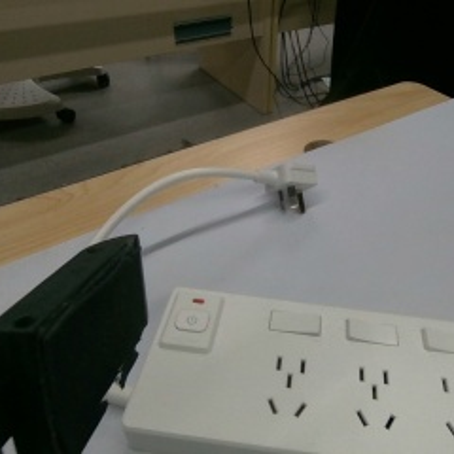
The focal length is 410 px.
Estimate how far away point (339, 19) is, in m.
1.34
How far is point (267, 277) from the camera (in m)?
0.29
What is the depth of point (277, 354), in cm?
22.2
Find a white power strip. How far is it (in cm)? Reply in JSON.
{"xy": [275, 375], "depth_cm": 21.3}
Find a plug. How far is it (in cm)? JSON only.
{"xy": [292, 182], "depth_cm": 32.3}
